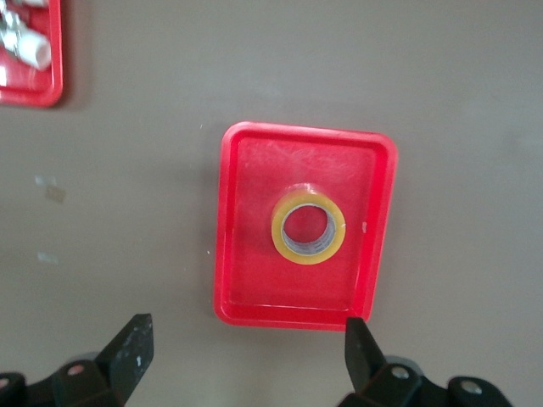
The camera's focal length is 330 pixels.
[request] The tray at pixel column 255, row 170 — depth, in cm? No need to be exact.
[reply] 52 centimetres.
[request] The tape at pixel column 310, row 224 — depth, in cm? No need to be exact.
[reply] 55 centimetres.
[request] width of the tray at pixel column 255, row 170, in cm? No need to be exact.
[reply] 27 centimetres.
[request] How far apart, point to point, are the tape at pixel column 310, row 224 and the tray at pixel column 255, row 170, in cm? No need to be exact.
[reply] 13 centimetres.
